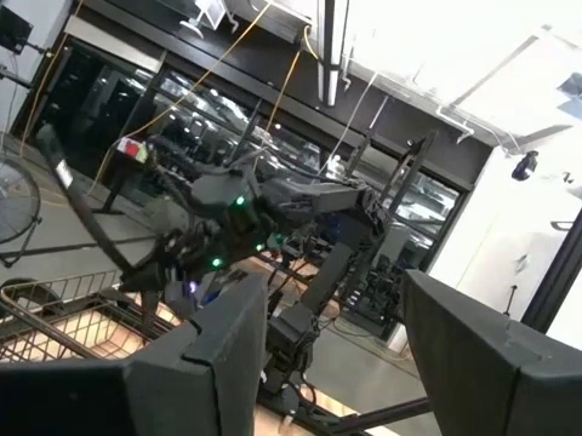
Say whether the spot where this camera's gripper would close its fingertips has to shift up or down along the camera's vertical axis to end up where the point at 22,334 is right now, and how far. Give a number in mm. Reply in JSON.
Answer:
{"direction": "down", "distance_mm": 147}

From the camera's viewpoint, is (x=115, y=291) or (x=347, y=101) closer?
(x=115, y=291)

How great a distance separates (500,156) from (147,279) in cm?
472.9

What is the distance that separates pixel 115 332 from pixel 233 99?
4409mm

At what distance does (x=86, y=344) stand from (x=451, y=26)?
366.3cm

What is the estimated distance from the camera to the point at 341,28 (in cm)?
278.1

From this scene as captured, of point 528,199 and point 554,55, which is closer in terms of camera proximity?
point 554,55

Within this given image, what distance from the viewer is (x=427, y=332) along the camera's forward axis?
0.09 meters

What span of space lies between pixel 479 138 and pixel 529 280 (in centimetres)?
170.1

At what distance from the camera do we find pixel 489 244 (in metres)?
4.28

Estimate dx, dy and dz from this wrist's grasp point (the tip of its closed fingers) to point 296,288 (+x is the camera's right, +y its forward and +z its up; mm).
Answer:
(14, 1806, -326)

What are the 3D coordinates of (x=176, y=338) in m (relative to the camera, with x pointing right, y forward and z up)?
(-0.020, 0.068, -0.021)

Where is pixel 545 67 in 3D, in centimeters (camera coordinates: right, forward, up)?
(209.8, 315.8, 124.8)

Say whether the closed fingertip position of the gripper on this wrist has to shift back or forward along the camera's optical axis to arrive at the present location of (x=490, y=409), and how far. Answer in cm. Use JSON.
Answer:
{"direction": "back", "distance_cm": 4.4}

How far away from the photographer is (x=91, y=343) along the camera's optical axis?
2.083 ft

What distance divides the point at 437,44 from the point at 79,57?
4.18 metres

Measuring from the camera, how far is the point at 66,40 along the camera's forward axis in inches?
193.03

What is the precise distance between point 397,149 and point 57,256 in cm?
364.8

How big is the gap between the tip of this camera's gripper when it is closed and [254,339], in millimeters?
33

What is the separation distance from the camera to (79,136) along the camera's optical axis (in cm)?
489.1

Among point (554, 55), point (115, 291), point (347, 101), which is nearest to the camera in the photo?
point (115, 291)

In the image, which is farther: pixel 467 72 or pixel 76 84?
pixel 76 84

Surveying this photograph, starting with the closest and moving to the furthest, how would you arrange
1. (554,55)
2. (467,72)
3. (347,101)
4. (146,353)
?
(146,353) < (554,55) < (467,72) < (347,101)

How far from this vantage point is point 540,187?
4178 millimetres

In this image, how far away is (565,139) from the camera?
12.429 feet

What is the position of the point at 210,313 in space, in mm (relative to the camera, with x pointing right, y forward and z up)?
(-16, 77, -19)

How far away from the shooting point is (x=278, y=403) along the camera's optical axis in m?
0.70
